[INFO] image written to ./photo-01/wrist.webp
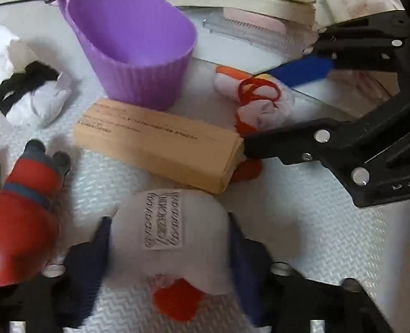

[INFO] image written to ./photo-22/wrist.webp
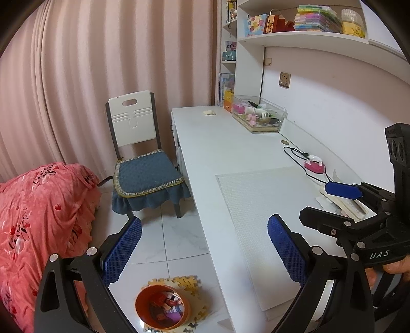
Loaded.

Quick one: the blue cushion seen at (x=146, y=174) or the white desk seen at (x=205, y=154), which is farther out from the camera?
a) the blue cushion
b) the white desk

a

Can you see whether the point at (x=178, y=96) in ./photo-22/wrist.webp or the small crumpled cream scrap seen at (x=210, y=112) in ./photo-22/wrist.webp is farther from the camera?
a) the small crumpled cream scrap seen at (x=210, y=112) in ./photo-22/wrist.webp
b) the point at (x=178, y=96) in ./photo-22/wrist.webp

b

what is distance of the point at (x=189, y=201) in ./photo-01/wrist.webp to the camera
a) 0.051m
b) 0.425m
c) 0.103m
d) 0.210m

c

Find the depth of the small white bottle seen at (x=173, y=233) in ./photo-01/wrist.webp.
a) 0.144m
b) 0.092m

b

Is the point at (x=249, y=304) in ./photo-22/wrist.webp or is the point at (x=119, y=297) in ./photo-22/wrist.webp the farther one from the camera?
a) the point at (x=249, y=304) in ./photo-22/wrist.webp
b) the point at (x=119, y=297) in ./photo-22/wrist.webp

b

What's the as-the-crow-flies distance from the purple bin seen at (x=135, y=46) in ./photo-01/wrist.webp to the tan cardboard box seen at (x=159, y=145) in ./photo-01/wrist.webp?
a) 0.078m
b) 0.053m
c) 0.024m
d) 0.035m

a

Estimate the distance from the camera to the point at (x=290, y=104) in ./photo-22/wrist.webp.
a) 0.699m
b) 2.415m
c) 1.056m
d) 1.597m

a

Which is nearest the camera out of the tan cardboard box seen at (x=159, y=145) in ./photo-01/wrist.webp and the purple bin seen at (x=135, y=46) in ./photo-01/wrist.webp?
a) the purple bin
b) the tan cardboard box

b

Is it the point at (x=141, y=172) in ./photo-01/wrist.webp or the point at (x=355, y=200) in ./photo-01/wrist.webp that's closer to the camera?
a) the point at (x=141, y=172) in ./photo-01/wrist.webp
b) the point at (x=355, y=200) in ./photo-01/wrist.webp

b

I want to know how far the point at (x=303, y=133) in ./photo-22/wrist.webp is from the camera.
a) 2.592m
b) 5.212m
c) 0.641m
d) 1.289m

c

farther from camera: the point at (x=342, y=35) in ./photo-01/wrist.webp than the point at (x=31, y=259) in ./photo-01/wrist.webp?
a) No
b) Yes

b

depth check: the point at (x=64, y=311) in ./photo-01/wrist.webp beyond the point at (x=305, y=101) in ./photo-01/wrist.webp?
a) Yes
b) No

b

